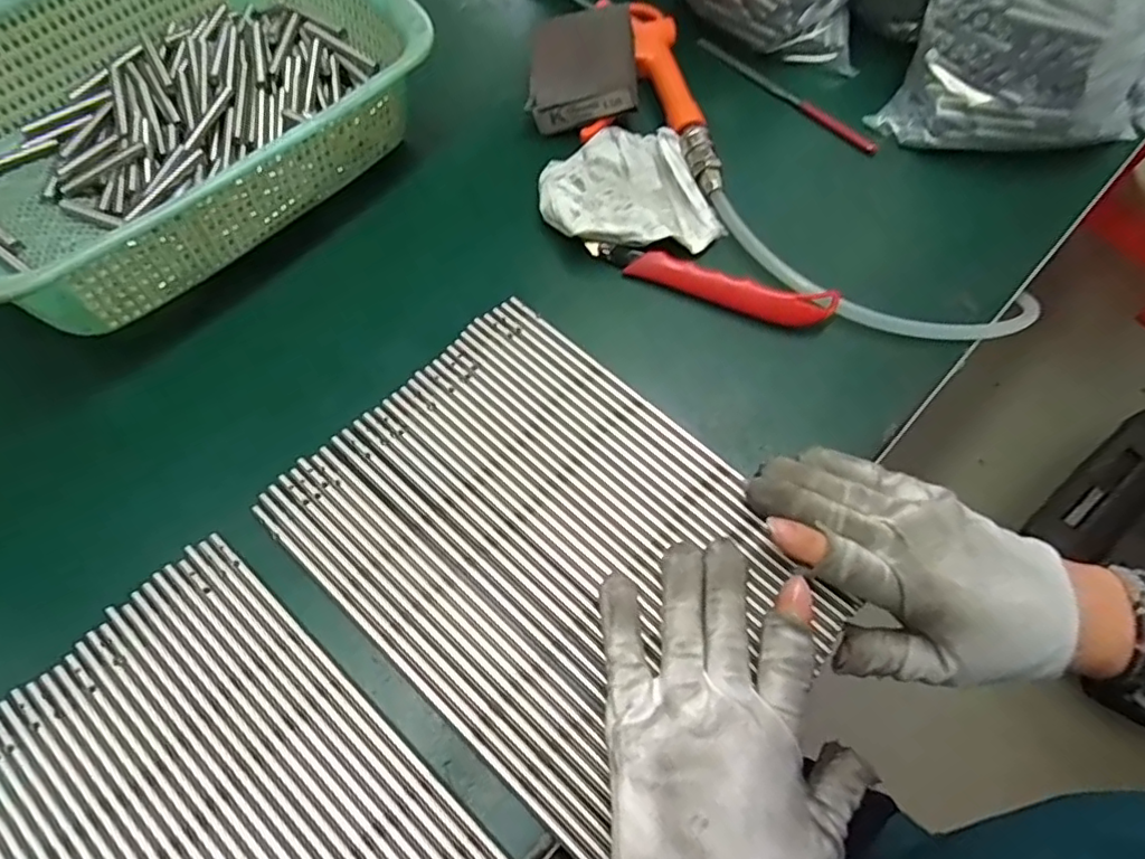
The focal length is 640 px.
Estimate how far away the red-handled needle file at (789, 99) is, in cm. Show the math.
Edges: (698, 39), (877, 152)
Real size ≈ 15.1 cm
Apparent size = √((877 − 698)² + (152 − 39)²) = 212 px
Distance = focal length × real size / apparent size = 640 × 15.1 / 212 = 45.6 cm
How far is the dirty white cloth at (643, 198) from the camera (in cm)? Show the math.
Edges: (539, 205), (725, 228)
Real size ≈ 11.9 cm
Apparent size = √((725 − 539)² + (228 − 205)²) = 187 px
Distance = focal length × real size / apparent size = 640 × 11.9 / 187 = 40.7 cm
